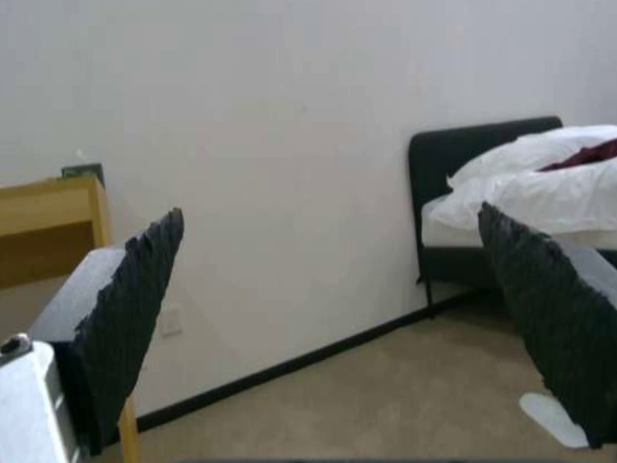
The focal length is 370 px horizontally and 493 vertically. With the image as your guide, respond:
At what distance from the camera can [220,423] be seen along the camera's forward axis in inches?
55.37

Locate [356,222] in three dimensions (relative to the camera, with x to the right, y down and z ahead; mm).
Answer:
(243, -36, 1862)

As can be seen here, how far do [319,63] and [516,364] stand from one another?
1.285 metres

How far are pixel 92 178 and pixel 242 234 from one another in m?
0.708

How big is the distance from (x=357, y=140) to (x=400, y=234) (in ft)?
1.467

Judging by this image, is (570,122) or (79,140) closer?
(79,140)

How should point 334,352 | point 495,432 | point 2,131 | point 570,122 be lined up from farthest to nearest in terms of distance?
point 570,122, point 334,352, point 2,131, point 495,432

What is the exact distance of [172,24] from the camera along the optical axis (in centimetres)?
149.0

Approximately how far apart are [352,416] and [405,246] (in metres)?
0.906

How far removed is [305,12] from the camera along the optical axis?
1726 mm

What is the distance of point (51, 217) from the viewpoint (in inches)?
39.44

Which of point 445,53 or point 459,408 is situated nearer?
point 459,408

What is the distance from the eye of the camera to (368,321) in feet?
6.188

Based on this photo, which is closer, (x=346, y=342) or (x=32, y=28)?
(x=32, y=28)

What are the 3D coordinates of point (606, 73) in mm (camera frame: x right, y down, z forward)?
(2190, -870, 2673)

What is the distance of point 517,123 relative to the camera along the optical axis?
7.458 feet

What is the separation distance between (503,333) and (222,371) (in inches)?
49.53

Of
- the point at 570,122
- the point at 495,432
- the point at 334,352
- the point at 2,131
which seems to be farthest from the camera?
the point at 570,122

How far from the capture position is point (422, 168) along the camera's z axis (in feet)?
6.521

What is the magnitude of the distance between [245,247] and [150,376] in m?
0.555

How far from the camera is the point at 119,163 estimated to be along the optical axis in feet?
4.681

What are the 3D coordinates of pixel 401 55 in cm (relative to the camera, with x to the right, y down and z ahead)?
(49.8, -71.0, 195.0)

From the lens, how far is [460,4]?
2.101 meters
